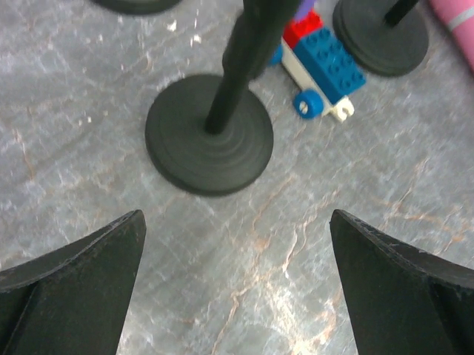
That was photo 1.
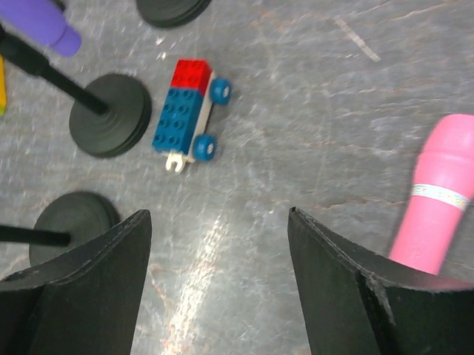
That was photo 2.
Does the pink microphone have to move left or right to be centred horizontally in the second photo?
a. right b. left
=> b. left
